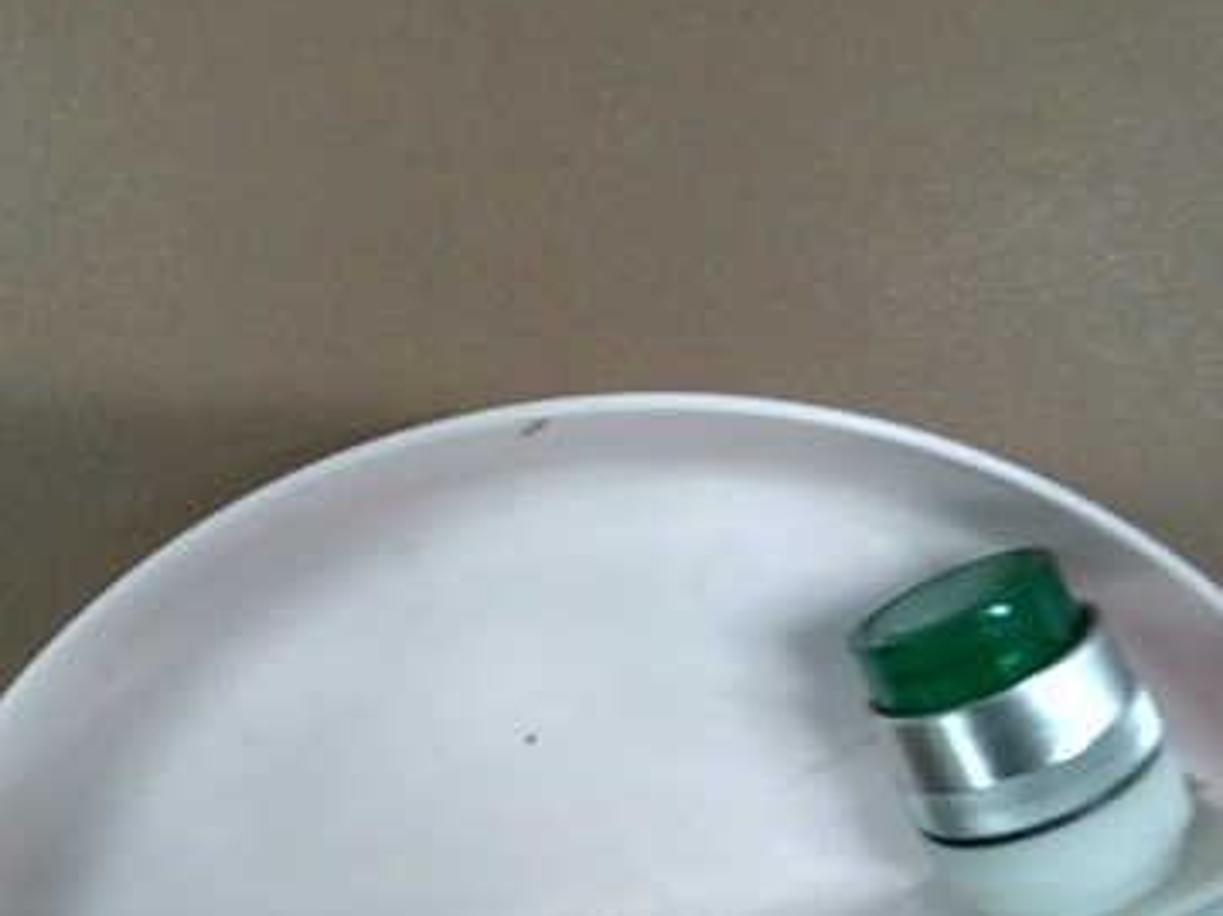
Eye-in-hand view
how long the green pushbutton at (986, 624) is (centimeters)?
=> 2.2 cm, roughly.
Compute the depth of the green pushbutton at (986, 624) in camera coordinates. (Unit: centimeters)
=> Its depth is about 13.1 cm.
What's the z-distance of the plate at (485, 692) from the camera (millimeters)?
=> The depth is 156 mm.
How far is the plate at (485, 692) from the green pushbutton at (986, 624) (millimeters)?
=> The distance is about 58 mm.
